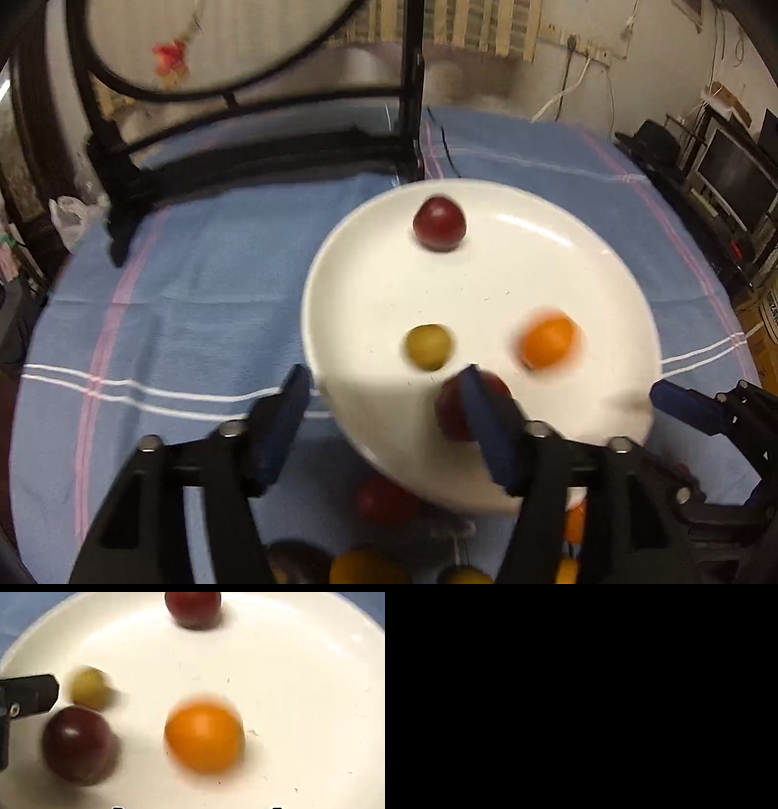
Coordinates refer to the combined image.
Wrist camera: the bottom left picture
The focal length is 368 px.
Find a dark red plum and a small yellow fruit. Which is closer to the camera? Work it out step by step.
Dark red plum: pixel (78, 744), depth: about 17.4 cm
Small yellow fruit: pixel (90, 687), depth: about 21.4 cm
Depths: 17.4 < 21.4
Closer to the camera: dark red plum
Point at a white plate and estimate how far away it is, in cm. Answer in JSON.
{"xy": [316, 689], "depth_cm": 22.5}
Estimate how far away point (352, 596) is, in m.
0.306
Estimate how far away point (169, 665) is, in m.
0.247
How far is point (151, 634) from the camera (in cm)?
26.9
